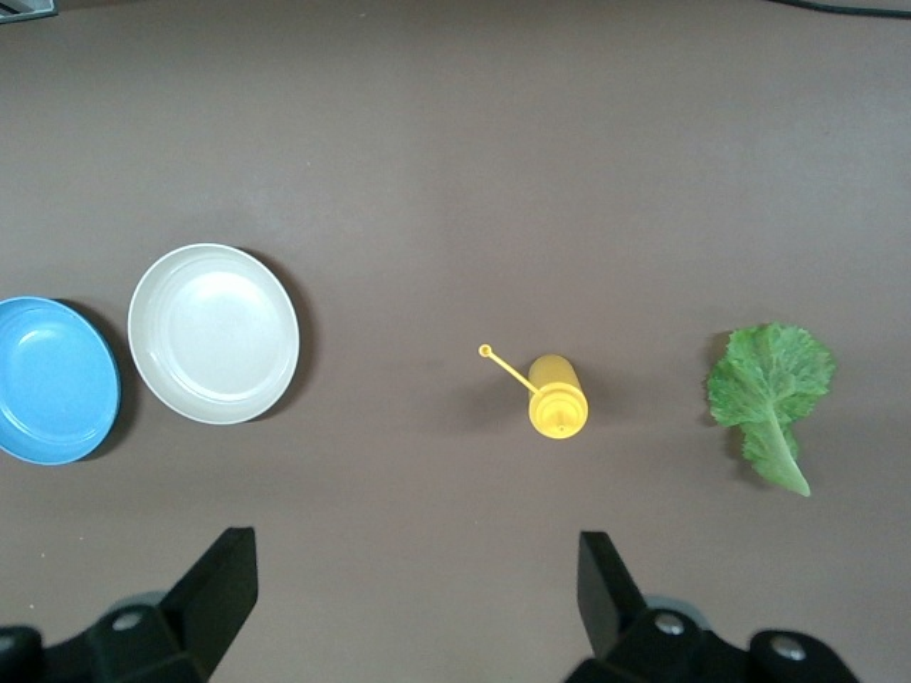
Operator: How much do the fingers need to go left or right to get in line with the yellow squeeze bottle in centimeters?
Robot: Right by 9.2 cm
Operator: How much distance separates the camera from the yellow squeeze bottle in centimeters?
Robot: 43.7 cm
